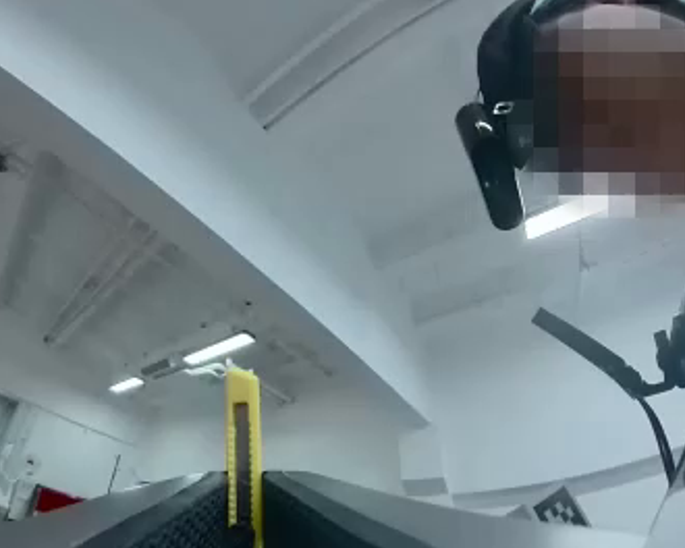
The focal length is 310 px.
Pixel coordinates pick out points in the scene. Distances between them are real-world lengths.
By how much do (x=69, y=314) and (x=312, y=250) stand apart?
4099 millimetres

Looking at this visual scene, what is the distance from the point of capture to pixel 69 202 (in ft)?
7.470

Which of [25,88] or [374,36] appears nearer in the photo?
[25,88]

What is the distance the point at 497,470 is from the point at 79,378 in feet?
19.386

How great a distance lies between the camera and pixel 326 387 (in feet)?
12.267

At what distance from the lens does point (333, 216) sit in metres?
2.008

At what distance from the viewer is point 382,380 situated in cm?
193.0

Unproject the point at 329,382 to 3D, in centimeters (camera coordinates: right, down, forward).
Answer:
(-12.6, 132.5, 376.3)

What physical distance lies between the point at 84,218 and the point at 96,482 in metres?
4.275

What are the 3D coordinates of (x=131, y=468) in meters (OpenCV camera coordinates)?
(-3.433, 3.340, 3.922)

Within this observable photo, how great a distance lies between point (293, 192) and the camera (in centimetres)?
164.1

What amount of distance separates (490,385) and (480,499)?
0.981m

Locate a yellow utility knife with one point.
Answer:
(243, 434)

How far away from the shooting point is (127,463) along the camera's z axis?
3.888 m

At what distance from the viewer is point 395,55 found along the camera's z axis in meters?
1.708

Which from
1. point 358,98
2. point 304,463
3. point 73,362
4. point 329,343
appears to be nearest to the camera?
point 329,343

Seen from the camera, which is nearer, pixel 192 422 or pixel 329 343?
pixel 329 343

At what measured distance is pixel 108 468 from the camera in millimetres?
3592
